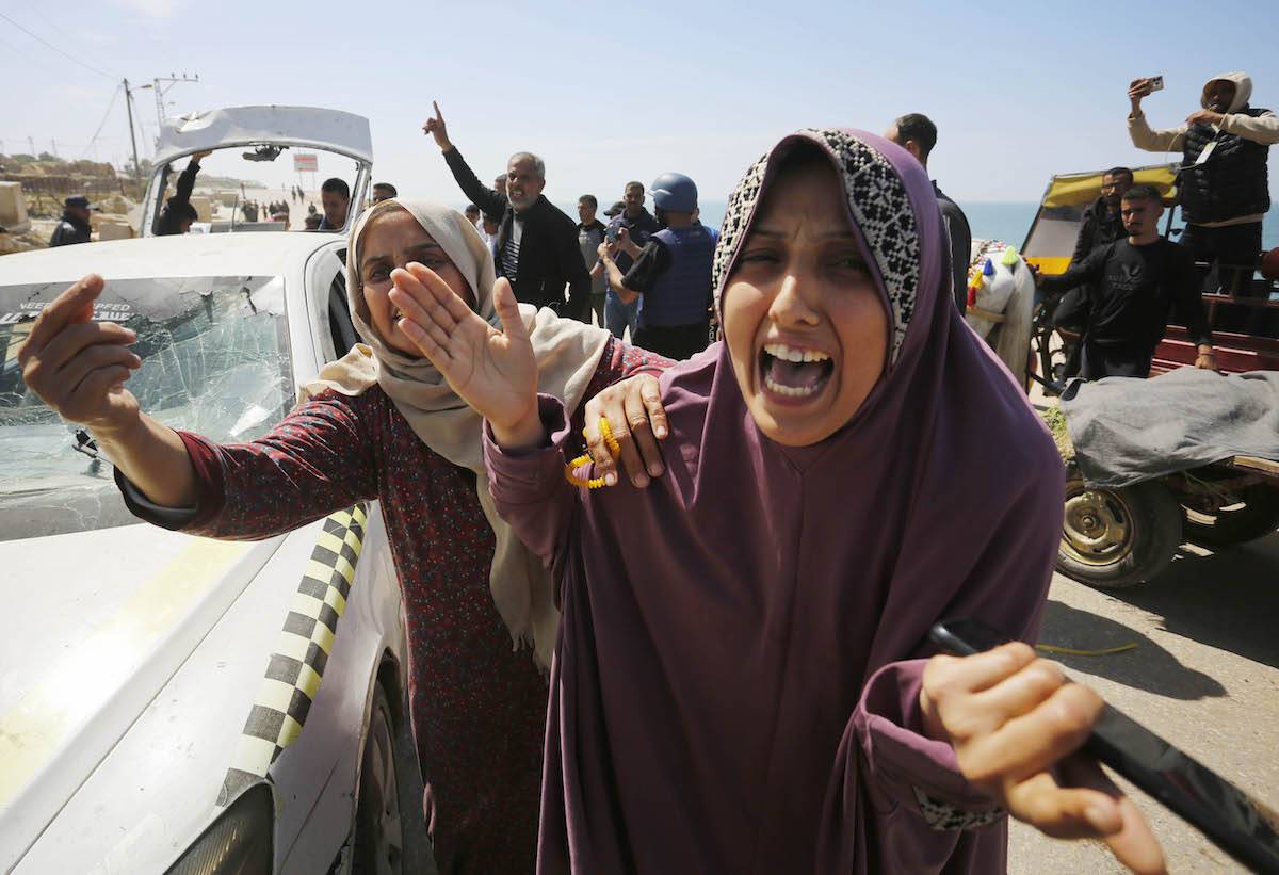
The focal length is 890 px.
> For a 0.4 m opening, is the black and white patterned headscarf trim narrow enough?
A: No B: Yes
B
> Farther one, the black and white patterned headscarf trim or the beige headscarf?
A: the beige headscarf B: the black and white patterned headscarf trim
A
> Could you estimate how far the man in black jacket near (524,229) is from the camera?
A: 1.97 m B: 3.63 m
B
